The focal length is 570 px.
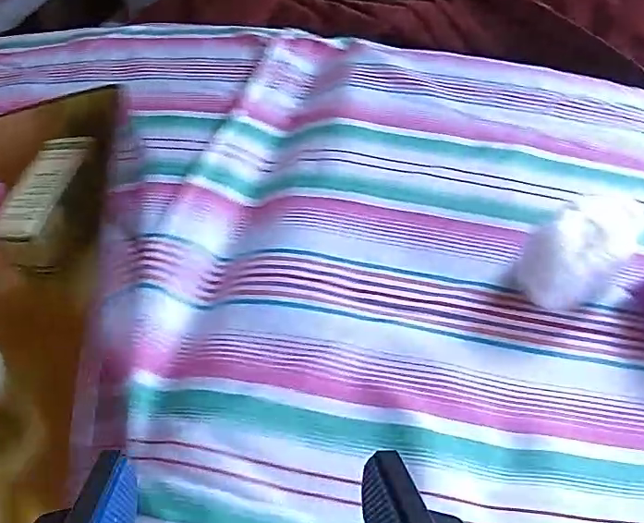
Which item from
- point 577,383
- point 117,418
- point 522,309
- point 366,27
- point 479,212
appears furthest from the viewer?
point 366,27

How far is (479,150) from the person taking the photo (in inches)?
12.36

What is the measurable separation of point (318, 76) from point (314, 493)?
29.0 centimetres

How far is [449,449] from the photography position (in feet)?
0.651

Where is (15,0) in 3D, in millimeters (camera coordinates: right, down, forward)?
(-426, -391, 671)

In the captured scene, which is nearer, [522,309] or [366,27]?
[522,309]

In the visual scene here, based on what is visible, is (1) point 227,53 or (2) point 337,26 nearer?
(1) point 227,53

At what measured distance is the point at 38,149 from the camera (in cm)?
30.4

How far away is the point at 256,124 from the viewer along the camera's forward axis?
34.5cm

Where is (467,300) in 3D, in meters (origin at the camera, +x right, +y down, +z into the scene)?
(0.064, 0.016, 0.245)

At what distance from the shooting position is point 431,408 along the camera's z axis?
0.688ft

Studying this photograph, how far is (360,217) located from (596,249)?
0.375 feet

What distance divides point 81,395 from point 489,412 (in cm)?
14.9

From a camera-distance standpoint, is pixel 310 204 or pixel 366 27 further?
pixel 366 27

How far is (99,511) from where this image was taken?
84 mm

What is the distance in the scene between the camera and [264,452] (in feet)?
0.657

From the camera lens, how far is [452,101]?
348 mm

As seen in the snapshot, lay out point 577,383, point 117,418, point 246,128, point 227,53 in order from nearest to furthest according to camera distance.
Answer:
point 117,418 < point 577,383 < point 246,128 < point 227,53

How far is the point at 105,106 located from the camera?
29.1 centimetres

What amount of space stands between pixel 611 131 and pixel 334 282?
0.728ft

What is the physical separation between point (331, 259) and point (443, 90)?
0.167 meters

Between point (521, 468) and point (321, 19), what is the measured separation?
417 millimetres

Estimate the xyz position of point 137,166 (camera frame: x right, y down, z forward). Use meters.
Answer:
(-0.107, -0.057, 0.319)
